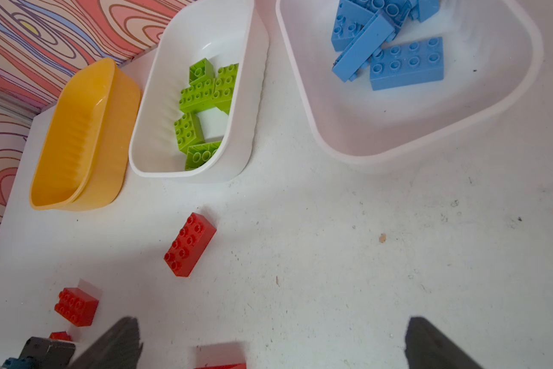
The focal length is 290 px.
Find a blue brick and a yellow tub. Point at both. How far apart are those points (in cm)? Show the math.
Blue brick: at (409, 64), depth ≈ 26.7 cm
Yellow tub: at (101, 124), depth ≈ 43.0 cm
Gap in the image plane ≈ 38.1 cm
Depth gap = 43.0 − 26.7 = 16.3 cm
Distance = √(gap in the image plane² + depth gap²) = √(38.1² + 16.3²) = 41.4 cm
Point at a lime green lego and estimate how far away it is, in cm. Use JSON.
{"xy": [200, 150], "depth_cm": 37.9}
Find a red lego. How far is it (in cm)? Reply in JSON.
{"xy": [197, 231], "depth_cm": 33.1}
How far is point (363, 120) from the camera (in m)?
0.296
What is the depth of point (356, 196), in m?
0.279
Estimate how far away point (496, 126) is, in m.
0.241
